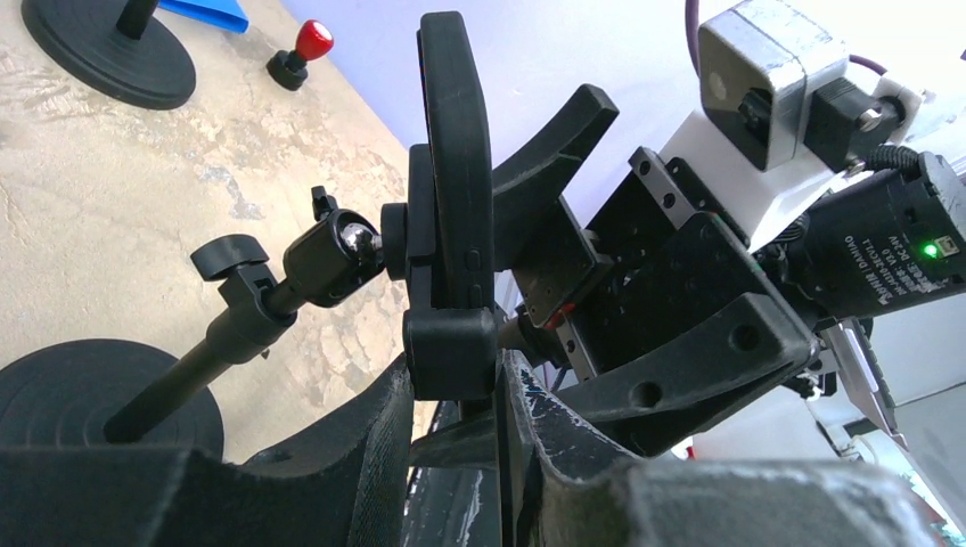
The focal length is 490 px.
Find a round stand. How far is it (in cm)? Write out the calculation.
Location: (139, 68)
Opposite edges: (49, 54), (188, 54)
Apparent size = 188 - 49 = 139 px
True size ≈ 10.3 cm
Distance = focal length * true size / apparent size = 490 * 10.3 / 139 = 36.3 cm
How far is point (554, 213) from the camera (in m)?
0.232
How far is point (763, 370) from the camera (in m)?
0.134
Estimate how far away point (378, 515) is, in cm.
7.2
